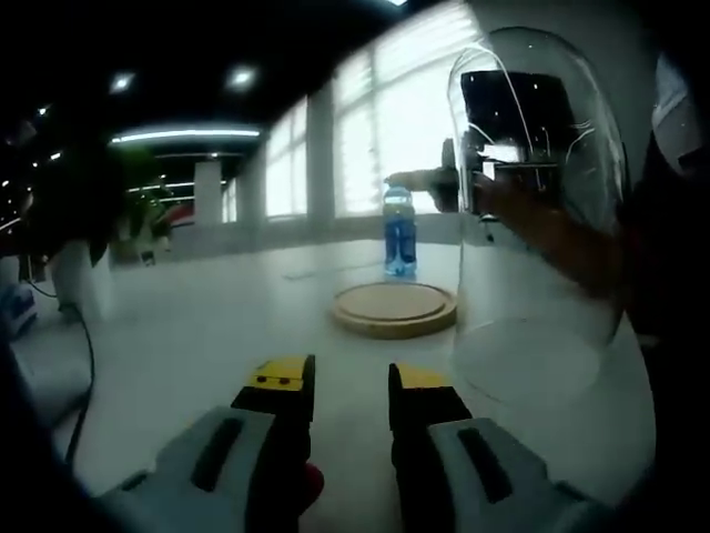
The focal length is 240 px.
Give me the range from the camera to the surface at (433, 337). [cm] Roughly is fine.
Approximately 24 cm.

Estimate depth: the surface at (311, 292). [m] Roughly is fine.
The depth is 0.44 m.

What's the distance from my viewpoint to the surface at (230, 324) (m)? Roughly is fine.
Its depth is about 0.28 m.

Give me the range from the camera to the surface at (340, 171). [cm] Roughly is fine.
Depth: 236 cm.

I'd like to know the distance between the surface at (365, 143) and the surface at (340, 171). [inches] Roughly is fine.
About 18 in, straight-line.

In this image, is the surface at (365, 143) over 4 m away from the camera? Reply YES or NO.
NO

